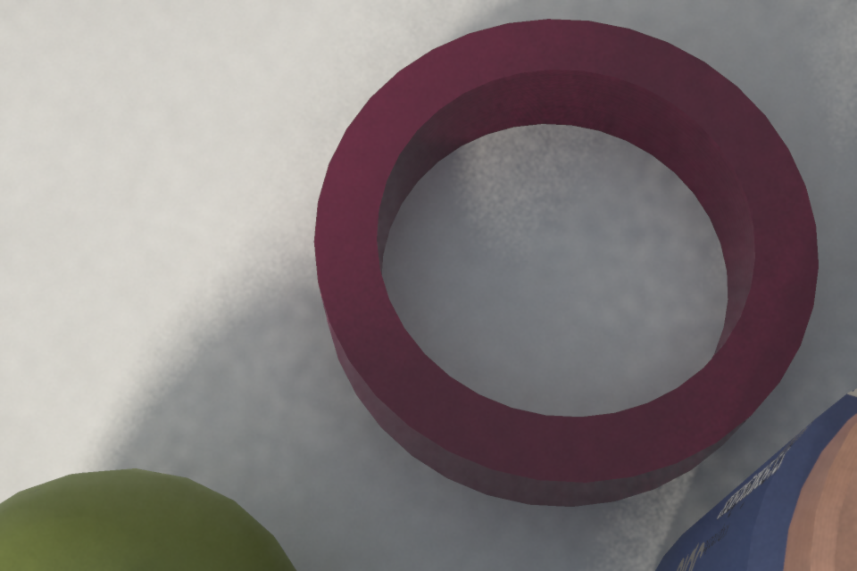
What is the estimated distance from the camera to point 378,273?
241mm

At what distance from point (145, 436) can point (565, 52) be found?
0.121 metres

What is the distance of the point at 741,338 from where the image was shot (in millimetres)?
236

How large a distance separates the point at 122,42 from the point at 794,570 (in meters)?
0.209

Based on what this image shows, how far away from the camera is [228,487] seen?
0.820ft

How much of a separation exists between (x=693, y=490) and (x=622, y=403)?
0.023 meters

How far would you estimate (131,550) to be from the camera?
18.4 cm

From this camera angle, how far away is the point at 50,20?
0.953 feet

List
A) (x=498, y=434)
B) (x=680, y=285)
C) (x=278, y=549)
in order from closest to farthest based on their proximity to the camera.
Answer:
(x=278, y=549) < (x=498, y=434) < (x=680, y=285)

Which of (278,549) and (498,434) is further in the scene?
(498,434)

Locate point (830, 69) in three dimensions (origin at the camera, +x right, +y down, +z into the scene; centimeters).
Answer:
(9.5, -5.1, 28.5)

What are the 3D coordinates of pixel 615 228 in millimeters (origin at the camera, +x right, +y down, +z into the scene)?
(42, -13, 271)

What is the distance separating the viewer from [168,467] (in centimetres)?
25.1

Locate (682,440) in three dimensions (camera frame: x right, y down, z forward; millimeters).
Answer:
(48, 29, 229)

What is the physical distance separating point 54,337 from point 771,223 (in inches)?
6.02

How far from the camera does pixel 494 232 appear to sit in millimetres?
270

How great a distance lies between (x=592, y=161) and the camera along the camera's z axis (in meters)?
0.277

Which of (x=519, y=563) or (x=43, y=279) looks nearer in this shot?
(x=519, y=563)

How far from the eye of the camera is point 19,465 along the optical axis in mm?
252

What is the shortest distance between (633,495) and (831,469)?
115 millimetres

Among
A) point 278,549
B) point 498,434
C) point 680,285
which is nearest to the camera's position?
point 278,549

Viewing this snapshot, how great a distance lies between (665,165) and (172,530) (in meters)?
0.144
